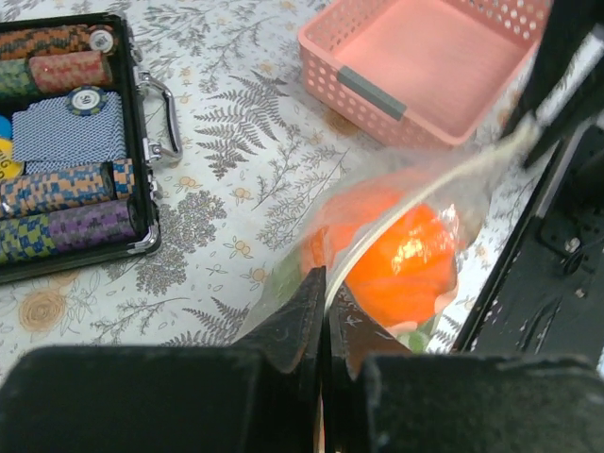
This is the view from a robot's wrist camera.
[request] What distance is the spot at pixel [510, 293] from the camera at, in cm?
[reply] Roughly 41.0 centimetres from the viewpoint.
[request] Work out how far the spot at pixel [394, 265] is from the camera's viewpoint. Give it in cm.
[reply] I'd say 17.4 centimetres.
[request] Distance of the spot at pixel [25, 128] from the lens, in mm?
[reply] 430 millimetres or so.
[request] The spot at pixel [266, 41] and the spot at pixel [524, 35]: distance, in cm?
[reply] roughly 35.5 centimetres
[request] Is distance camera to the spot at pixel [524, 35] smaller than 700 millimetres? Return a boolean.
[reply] True
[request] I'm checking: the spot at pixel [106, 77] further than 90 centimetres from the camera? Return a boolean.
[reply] False
